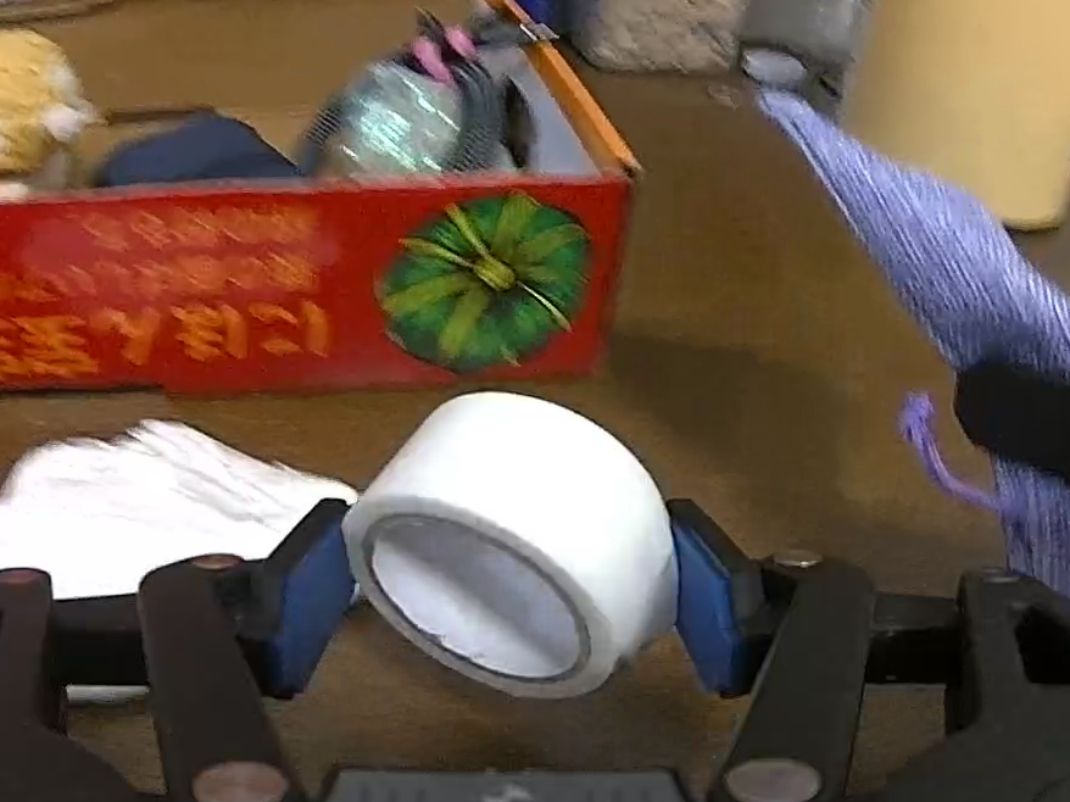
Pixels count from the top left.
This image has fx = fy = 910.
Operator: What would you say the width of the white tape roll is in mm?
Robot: 47
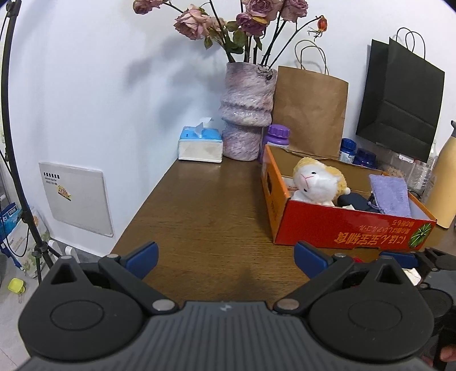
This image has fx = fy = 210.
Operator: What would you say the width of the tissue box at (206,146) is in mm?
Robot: 99
